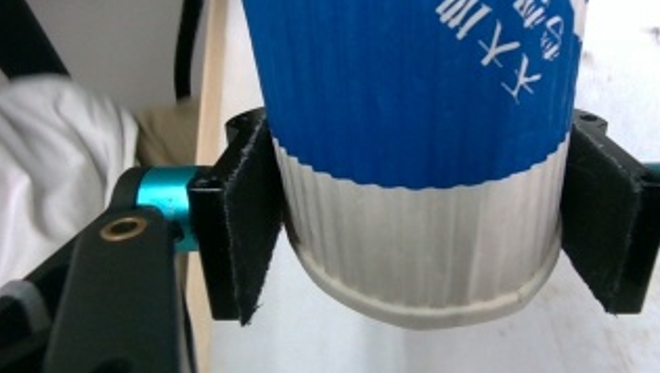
[request] Work out how far point [415, 273] is from the camera's viewpoint. Reply in plain English.
[reply] Its depth is about 3.1 inches.
[request] Would point [1, 24] be farther from the viewpoint than point [658, 189]? True or false?
[reply] True.
[request] What depth would a depth sensor at the camera report for point [174, 195]? Reply in plain English.
[reply] It's roughly 3.0 inches from the lens.
